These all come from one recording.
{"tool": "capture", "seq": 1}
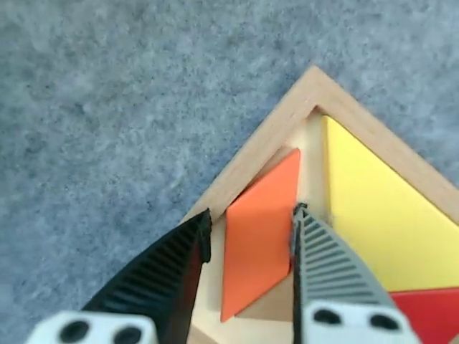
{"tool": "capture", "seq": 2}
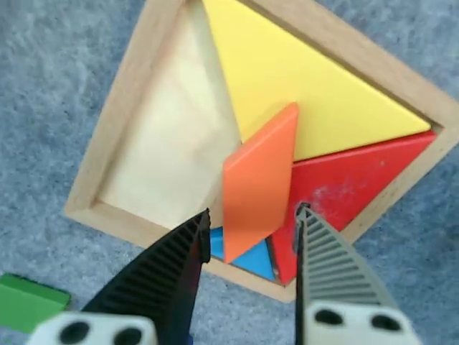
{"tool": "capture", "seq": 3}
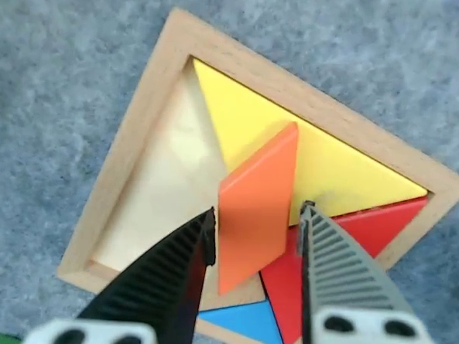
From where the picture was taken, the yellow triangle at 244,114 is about 115mm away.
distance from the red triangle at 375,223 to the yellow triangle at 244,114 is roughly 66mm
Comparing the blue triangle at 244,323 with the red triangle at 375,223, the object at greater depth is the blue triangle.
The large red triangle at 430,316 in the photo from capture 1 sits 123mm from the camera.
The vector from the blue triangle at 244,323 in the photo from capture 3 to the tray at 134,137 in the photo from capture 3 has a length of 97mm.
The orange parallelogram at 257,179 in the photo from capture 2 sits 118mm from the camera.
